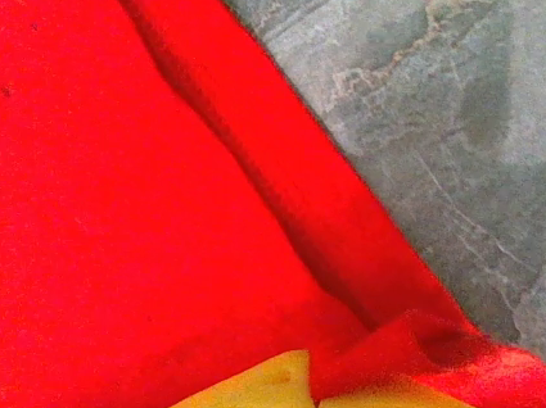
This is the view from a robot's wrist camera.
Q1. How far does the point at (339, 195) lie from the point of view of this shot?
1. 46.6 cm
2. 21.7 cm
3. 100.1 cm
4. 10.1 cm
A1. 4

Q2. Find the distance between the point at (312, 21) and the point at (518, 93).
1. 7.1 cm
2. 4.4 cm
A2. 2

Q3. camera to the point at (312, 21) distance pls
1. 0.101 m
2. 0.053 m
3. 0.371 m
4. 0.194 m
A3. 1

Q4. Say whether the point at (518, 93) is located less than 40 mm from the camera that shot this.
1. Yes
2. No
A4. 2

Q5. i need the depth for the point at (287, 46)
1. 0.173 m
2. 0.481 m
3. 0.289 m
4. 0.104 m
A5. 4

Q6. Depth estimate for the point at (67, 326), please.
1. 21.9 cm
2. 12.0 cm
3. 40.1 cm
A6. 2

